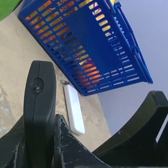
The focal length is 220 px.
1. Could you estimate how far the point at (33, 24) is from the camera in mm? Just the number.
535
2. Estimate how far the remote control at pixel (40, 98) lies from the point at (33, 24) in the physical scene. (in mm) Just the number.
479
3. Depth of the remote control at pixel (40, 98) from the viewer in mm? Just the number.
95
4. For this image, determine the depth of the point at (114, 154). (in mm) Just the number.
197
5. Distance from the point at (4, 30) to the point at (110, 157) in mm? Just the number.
362
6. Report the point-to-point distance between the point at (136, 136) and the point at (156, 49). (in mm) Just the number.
719
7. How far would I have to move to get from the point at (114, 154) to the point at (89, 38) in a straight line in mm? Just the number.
401
